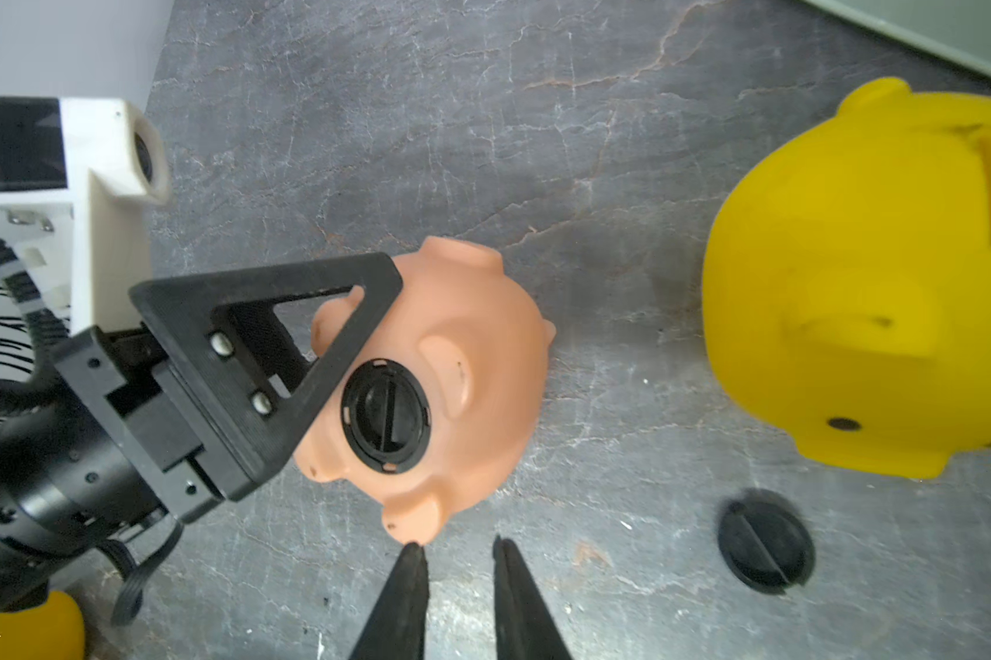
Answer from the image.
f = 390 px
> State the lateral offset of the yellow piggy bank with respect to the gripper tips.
11.3 centimeters to the right.
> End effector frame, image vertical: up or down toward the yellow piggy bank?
Shift up.
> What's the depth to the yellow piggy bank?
Roughly 10.9 centimeters.
